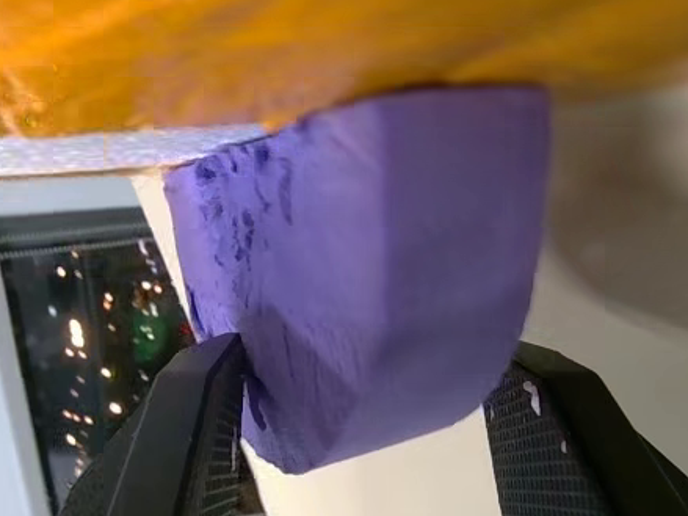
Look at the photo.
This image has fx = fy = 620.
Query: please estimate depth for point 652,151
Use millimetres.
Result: 91
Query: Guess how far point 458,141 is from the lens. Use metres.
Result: 0.062
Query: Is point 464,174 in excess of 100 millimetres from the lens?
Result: no
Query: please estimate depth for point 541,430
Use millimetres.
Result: 76
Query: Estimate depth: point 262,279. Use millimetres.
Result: 91
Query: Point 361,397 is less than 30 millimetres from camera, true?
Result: no
